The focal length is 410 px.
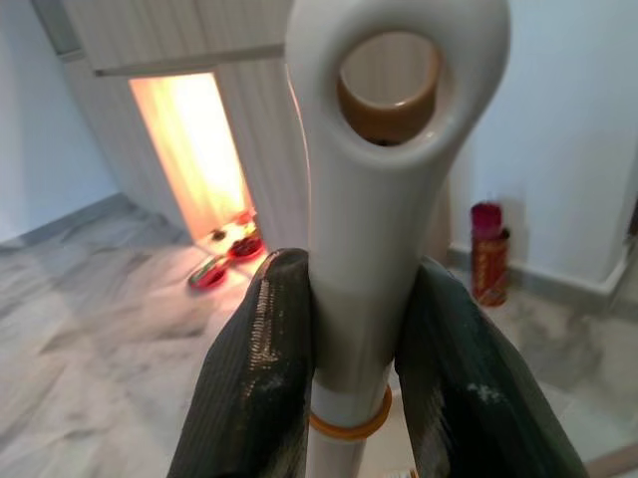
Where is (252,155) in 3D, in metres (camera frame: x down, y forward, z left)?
(-0.205, 1.022, 0.180)

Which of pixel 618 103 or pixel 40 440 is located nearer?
pixel 618 103

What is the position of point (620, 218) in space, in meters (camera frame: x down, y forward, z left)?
(-0.040, 0.879, -0.643)

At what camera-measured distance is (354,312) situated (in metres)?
0.08

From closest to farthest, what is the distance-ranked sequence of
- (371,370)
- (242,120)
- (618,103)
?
(371,370) < (618,103) < (242,120)

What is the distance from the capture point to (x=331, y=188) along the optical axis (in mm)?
64

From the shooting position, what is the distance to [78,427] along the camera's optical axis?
1.01 metres

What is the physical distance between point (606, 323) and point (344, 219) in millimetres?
1176

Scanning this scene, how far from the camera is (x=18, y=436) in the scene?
3.354 ft

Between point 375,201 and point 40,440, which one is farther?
point 40,440

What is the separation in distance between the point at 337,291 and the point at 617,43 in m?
0.97

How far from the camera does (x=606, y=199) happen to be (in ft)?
2.89

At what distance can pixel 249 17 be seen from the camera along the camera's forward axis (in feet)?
2.63

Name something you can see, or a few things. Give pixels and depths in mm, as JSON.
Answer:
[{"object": "broom handle", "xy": [369, 229], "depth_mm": 65}]

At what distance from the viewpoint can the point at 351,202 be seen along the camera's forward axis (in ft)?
0.21

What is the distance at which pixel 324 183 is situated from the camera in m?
0.06

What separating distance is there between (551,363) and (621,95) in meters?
0.59

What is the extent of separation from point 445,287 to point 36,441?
1.28 metres
